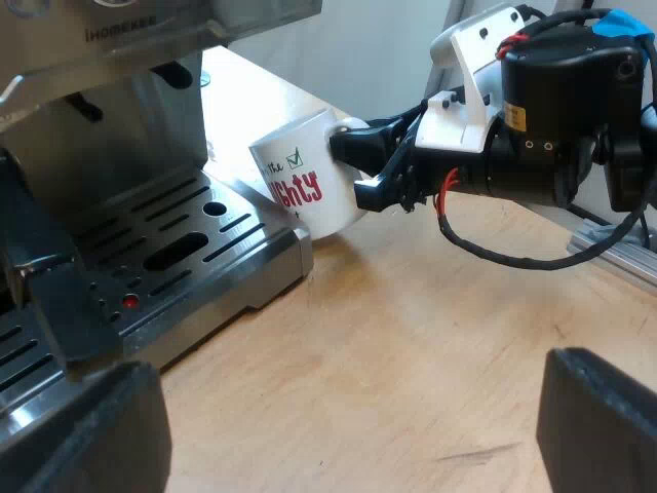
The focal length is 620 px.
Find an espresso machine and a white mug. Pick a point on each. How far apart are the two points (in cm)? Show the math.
Espresso machine: pixel (136, 254), depth ≈ 44.7 cm
White mug: pixel (311, 184), depth ≈ 49.9 cm
Gap across the image ≈ 13.6 cm
Depth gap = 49.9 - 44.7 = 5.2 cm
Straight-line distance = √(gap across the image² + depth gap²) = √(13.6² + 5.2²) = 14.6 cm
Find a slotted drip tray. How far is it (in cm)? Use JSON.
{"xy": [181, 254], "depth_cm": 46.5}
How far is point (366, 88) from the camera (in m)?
1.58
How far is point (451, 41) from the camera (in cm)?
38.7
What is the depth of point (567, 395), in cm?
10.7
